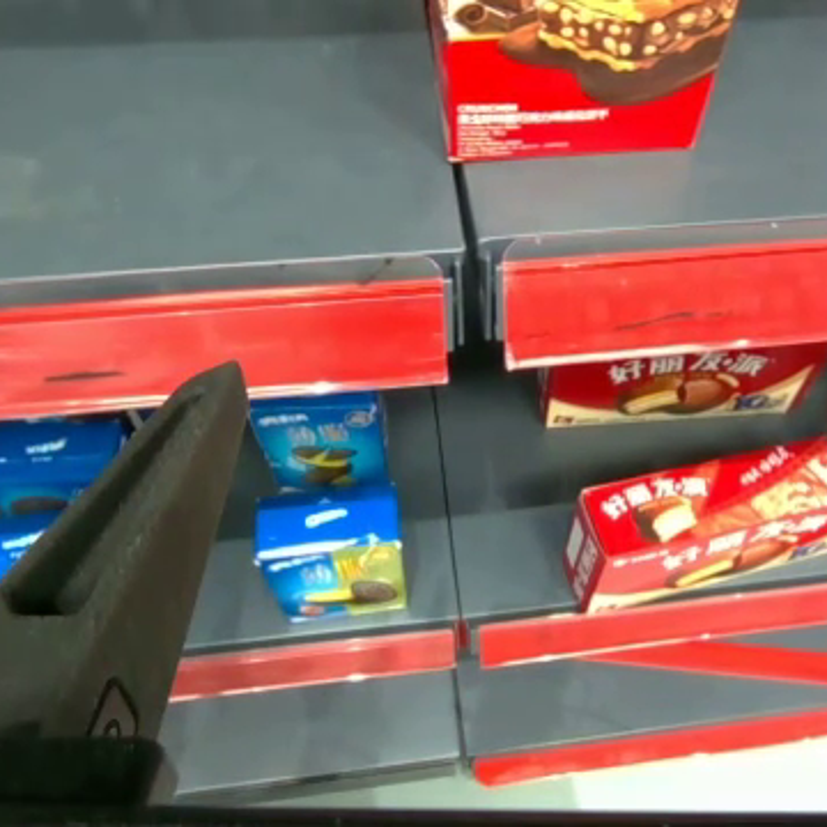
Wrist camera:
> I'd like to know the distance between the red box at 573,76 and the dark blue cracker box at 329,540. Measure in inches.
Just about 14.4 inches.
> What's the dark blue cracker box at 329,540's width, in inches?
I'd say 3.9 inches.
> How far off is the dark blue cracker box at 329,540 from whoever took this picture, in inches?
20.9 inches, roughly.
